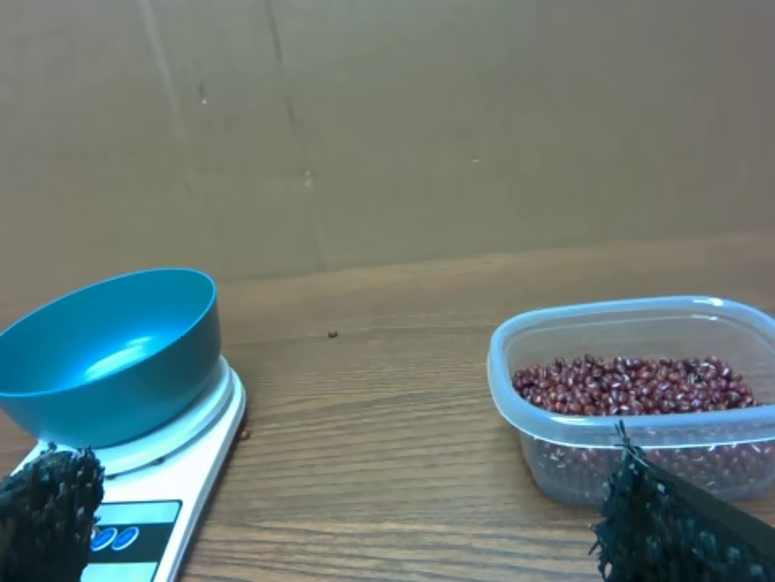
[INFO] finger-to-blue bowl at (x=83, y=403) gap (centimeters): 27.0
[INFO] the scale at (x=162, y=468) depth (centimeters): 34.2
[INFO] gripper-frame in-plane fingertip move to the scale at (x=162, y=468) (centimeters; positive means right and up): -12.9, -17.8
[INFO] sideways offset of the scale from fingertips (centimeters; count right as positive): -12.9
